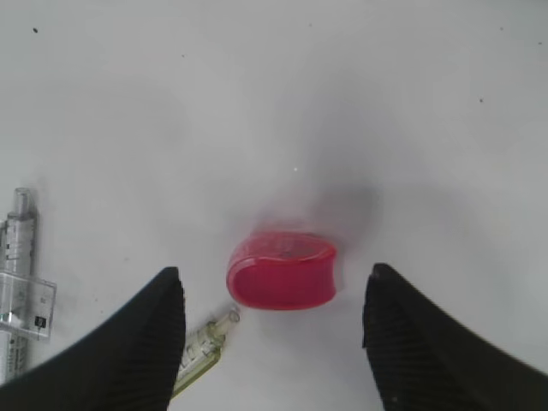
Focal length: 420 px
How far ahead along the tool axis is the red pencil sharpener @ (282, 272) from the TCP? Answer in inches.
That'd be 0.8 in.

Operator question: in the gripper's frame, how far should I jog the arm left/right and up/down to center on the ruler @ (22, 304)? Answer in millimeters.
It's 110 mm to the left and 51 mm down.

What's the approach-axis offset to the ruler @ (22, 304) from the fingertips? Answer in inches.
About 2.1 in, forward only.

